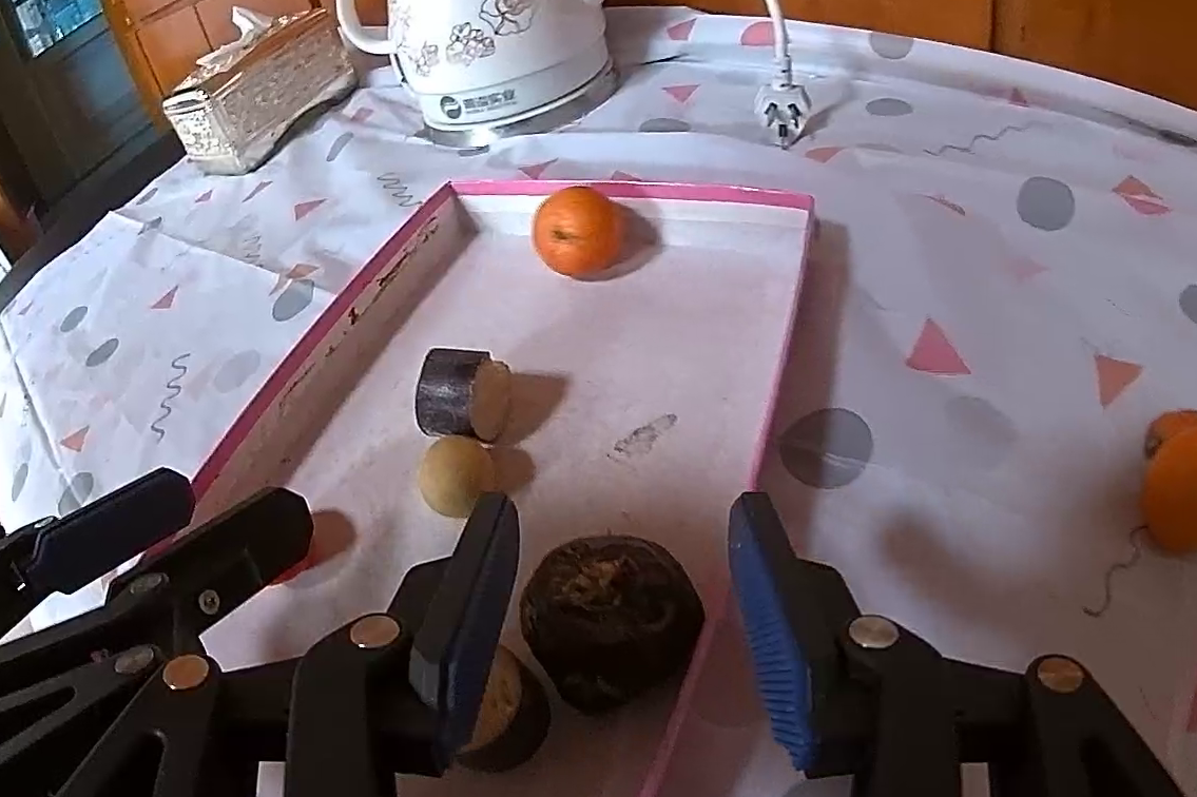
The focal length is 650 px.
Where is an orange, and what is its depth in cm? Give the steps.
Location: (574, 229)
Endpoints: (532, 231), (622, 231)
Size in pixels = 622 - 532 = 90 px
True size ≈ 3.9 cm
Distance = focal length * true size / size in pixels = 650 * 3.9 / 90 = 28.2 cm
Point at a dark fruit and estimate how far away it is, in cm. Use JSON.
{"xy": [610, 609], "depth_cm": 14.9}
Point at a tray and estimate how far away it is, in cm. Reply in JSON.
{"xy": [644, 376], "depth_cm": 24.1}
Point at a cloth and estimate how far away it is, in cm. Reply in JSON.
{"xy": [1048, 261], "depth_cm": 25.4}
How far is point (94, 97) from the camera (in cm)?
281.2
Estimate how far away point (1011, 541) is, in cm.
16.9
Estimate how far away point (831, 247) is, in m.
0.273
